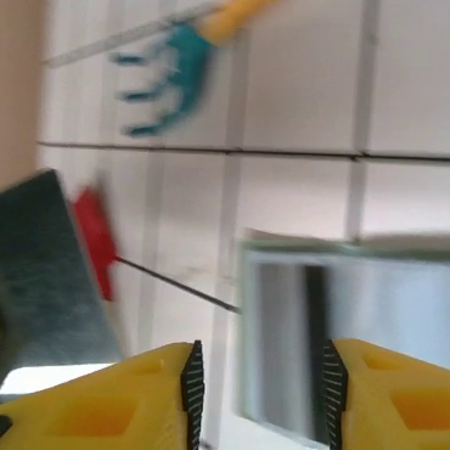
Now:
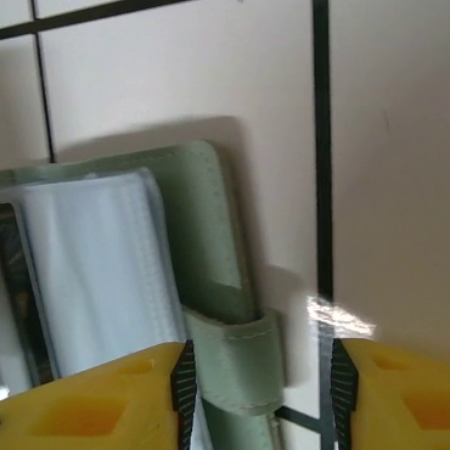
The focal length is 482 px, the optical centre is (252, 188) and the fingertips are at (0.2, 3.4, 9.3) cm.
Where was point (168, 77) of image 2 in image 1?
out of view
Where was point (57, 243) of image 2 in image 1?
[371, 300]
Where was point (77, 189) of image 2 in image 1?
[395, 267]
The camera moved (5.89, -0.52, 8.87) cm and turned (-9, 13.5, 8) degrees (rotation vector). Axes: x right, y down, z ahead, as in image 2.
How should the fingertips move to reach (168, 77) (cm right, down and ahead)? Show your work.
In image 1: out of view, so can't triangulate
Depth by eye ≈ 11.8 cm
Right of the camera = (x - centre x) × depth / focal length = (168 - 252) × 11.8 / 482 = -2.1 cm
Down from the camera = (y - centre y) × depth / focal length = (77 - 188) × 11.8 / 482 = -2.7 cm
Offset = (right, down, depth) - fingertips = (-2.1, -2.7, 11.8) - (0.2, 3.4, 9.3) = (-2.3, -6.1, 2.5) cm
Would the fingertips close on that exact spot? no
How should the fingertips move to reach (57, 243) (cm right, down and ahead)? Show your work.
In image 1: (371, 300)
Lens distortion: small
Without the rotation = (371, 300) rotated by (9, -13.5, -8) degrees = (262, 211)
Shift in x = 262 - 57 = 205 px
Pixels from centre = 262 - 252 = 10 px
Depth = (focal length × move right - pixels from centre × move ahead) / shift = (482 × 5.89 - 10 × 8.87) / 205 = (2838.98 - 88.7) / 205 = 2750.28 / 205 = 13.4 cm
Right of the camera = (x - centre x) × depth / focal length = (57 - 252) × 13.4 / 482 = -5.4 cm
Down from the camera = (y - centre y) × depth / focal length = (243 - 188) × 13.4 / 482 = 1.5 cm
Offset = (right, down, depth) - fingertips = (-5.4, 1.5, 13.4) - (0.2, 3.4, 9.3) = (-5.6, -1.9, 4.1) cm
Would the fingertips close on that exact spot? no
